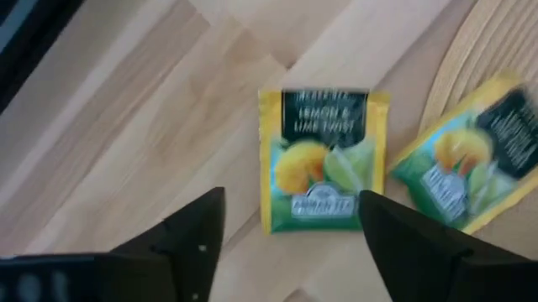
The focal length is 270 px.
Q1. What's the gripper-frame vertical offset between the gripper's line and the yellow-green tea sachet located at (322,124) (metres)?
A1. 0.022 m up

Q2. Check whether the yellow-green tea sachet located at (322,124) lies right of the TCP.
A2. yes

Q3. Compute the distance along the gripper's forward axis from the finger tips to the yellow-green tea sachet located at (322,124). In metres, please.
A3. ~0.040 m

